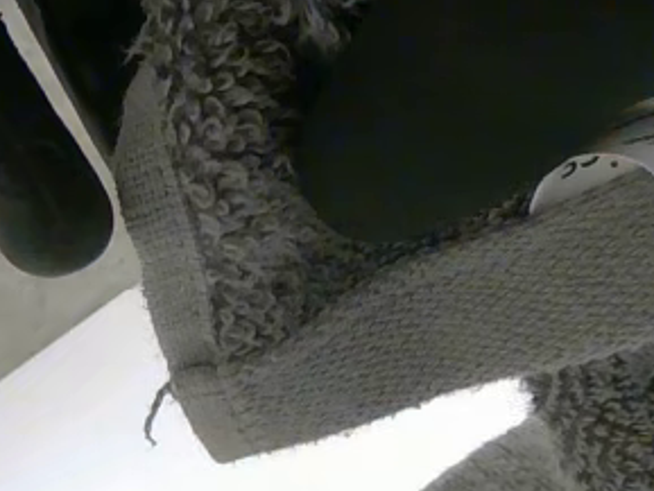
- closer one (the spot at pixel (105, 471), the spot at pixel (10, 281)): The spot at pixel (105, 471)
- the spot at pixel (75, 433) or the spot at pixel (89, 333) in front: The spot at pixel (75, 433)
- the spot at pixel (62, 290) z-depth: 702 mm
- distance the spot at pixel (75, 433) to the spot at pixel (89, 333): 119 mm
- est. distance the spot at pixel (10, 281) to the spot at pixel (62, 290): 41 mm
